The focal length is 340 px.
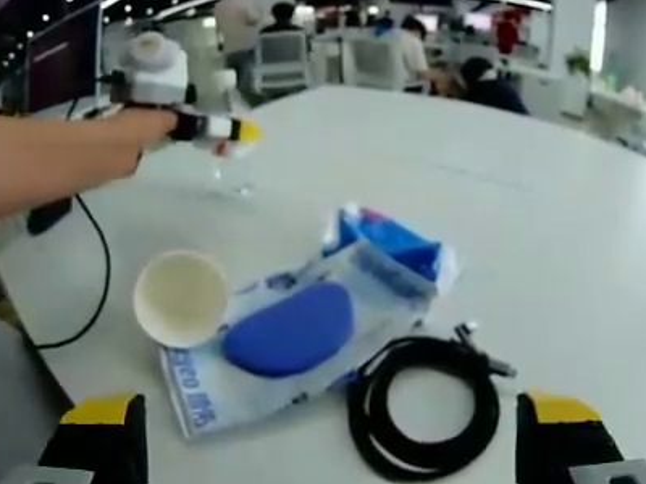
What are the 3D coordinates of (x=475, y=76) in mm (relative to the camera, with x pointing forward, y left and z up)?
(2261, -1186, 1300)

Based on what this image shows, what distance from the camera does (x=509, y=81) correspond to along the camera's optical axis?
225.8cm

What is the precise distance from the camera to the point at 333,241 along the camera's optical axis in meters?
0.35

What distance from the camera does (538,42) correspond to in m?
3.71

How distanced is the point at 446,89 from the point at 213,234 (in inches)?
104.17

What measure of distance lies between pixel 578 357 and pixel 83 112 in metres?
0.87

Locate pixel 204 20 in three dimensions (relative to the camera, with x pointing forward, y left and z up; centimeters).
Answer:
(410.1, 176.5, 332.0)

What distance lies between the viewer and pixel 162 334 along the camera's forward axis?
22.8 centimetres

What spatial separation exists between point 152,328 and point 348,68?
139.43 inches

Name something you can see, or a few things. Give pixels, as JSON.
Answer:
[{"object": "cable", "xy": [423, 402]}]

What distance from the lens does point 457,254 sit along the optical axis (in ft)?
1.16

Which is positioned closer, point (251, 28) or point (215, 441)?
point (215, 441)

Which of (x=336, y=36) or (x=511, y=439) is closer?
(x=511, y=439)

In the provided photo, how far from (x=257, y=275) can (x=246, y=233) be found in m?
0.08

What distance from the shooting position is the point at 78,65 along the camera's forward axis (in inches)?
21.05

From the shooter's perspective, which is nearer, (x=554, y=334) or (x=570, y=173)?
(x=554, y=334)

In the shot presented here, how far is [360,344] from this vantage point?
238 millimetres

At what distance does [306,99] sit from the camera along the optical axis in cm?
101.9
